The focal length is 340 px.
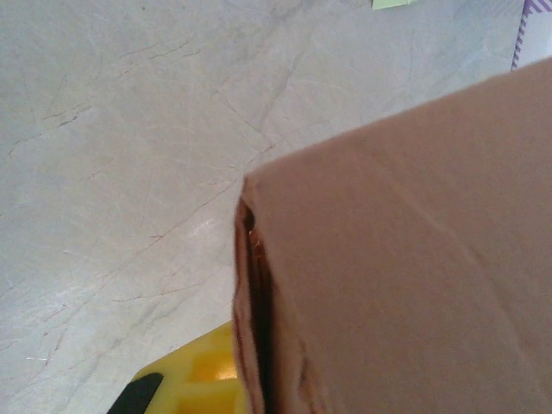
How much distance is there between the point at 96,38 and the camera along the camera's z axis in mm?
151

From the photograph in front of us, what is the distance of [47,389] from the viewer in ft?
0.606

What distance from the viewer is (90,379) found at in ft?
0.656

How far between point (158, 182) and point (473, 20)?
0.404 meters

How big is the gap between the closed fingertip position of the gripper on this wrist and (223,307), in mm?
172

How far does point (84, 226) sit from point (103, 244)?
1.5 cm

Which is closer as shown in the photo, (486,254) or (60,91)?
(486,254)

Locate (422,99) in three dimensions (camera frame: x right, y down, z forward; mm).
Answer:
(161, -115, 358)

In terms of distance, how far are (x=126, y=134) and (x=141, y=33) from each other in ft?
0.161

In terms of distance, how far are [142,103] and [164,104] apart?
0.038 ft

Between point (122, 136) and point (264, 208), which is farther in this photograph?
point (122, 136)

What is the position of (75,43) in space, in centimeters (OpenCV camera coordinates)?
(-8.5, -7.2, 14.6)

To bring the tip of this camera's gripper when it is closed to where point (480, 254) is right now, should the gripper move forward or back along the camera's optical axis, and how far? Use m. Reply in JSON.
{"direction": "back", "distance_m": 0.032}

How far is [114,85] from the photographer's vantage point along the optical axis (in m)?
0.162

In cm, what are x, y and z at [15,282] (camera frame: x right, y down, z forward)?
(-12.1, 3.5, 15.9)

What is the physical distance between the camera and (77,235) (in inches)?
6.73

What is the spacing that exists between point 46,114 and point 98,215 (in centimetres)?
5.4

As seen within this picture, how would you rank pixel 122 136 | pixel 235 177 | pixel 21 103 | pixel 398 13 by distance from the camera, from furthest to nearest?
pixel 398 13 > pixel 235 177 > pixel 122 136 > pixel 21 103

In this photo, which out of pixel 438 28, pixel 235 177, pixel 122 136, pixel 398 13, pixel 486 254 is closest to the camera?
pixel 486 254

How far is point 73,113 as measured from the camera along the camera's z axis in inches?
6.06

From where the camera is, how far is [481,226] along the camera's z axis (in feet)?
0.210

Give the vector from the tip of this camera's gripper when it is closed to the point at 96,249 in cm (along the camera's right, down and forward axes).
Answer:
(-9.4, -1.3, 8.7)

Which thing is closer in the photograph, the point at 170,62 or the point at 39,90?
the point at 39,90

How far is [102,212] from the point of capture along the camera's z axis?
176 millimetres

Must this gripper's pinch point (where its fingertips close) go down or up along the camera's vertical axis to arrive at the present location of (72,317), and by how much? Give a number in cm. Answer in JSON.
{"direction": "down", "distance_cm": 2.4}

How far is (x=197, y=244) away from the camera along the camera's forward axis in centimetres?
22.2

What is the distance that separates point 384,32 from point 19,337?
0.328 metres
